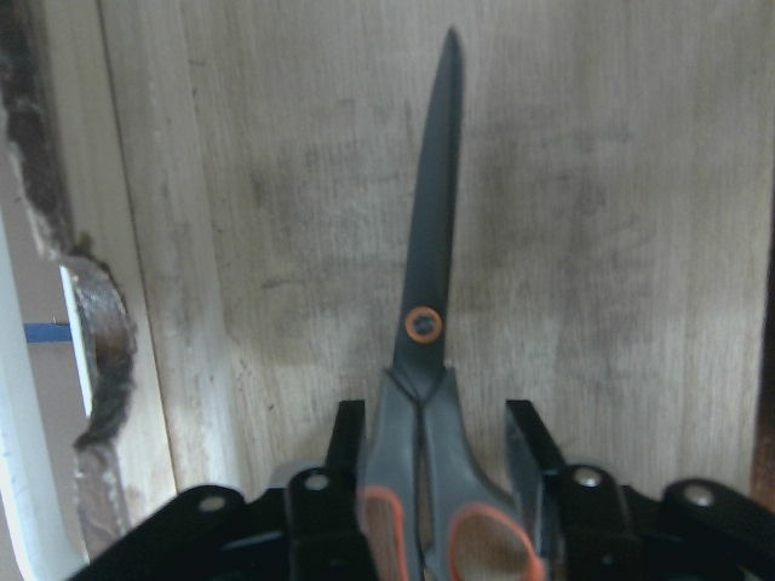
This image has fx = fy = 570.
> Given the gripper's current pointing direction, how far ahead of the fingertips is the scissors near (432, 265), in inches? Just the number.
0.8
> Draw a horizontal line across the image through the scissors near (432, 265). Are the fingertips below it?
Yes.
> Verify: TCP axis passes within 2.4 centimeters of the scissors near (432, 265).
No.
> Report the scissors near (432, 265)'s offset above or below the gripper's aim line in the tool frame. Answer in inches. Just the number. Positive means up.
1.7
